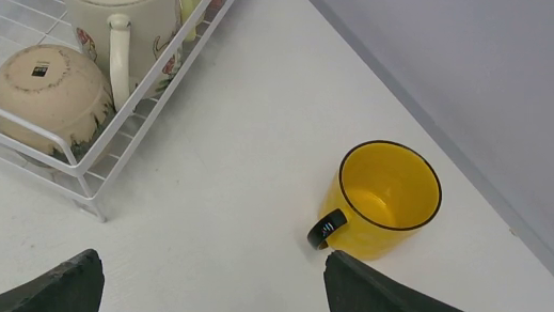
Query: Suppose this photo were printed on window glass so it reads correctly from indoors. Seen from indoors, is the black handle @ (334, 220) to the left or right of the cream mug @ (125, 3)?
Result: right
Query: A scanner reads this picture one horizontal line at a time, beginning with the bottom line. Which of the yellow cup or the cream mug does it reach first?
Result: the yellow cup
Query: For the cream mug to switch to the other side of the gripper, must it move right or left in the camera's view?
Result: right
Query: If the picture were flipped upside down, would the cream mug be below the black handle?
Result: yes
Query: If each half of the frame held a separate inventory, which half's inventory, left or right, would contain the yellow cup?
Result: right
